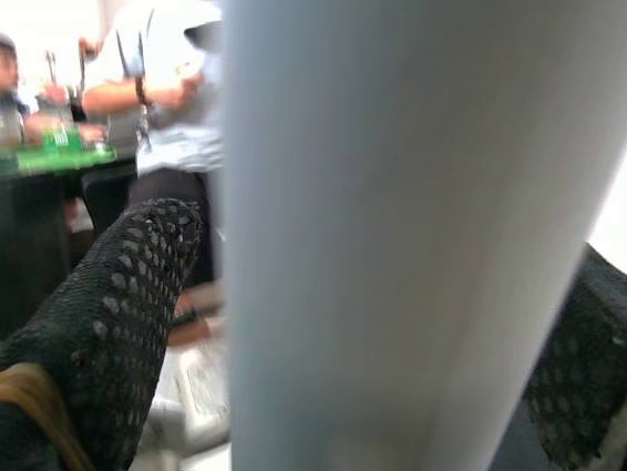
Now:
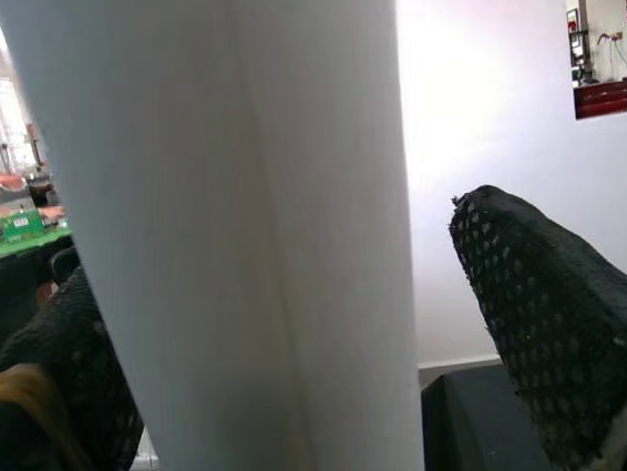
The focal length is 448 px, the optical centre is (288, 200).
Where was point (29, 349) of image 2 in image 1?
on the gripper
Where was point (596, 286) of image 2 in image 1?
on the gripper
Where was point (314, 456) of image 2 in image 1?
out of view
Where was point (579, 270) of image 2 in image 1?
on the gripper
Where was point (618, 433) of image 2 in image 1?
on the gripper
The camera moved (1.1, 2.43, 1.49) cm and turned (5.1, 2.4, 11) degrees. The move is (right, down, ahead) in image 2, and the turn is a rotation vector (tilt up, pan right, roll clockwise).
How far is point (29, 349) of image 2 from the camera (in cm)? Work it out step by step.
Same point in image 1: it moves with the camera, so can't triangulate
Depth ≈ 6.0 cm
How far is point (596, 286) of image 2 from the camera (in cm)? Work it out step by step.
Same point in image 1: it moves with the camera, so can't triangulate
Depth ≈ 6.2 cm
